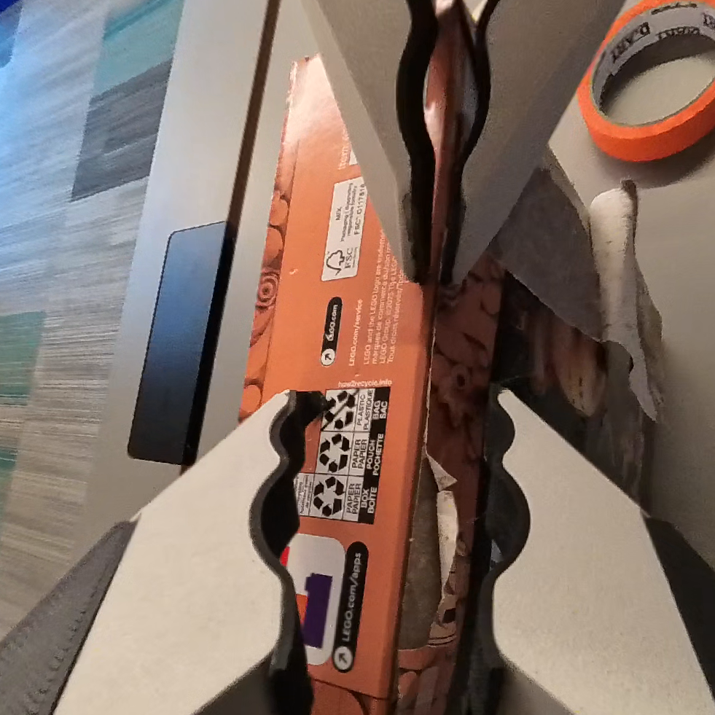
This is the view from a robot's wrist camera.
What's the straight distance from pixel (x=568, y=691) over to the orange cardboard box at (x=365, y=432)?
The vector from pixel (x=568, y=691) to the orange cardboard box at (x=365, y=432) has a length of 3.2in.

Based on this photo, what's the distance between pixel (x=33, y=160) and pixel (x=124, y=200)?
The 3D distance between pixel (x=33, y=160) and pixel (x=124, y=200) comes to 34.0in.

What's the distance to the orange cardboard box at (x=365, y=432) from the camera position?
The estimated depth of the orange cardboard box at (x=365, y=432) from the camera is 5.4in.

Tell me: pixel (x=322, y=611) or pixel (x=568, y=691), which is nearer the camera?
Comparing pixel (x=322, y=611) with pixel (x=568, y=691), the nearer to the camera is pixel (x=568, y=691).

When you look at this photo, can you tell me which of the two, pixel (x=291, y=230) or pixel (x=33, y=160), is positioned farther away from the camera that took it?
From the camera's viewpoint, the farther of pixel (x=291, y=230) and pixel (x=33, y=160) is pixel (x=33, y=160).

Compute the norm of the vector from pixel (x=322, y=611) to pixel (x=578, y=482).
A straight line from pixel (x=322, y=611) to pixel (x=578, y=482) would be 2.6in long.

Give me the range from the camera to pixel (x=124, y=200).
From where the picture was taken, pixel (x=124, y=200) is about 93.3in away.

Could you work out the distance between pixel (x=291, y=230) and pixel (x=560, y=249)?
Measured point to point, pixel (x=291, y=230) and pixel (x=560, y=249) are 3.1in apart.

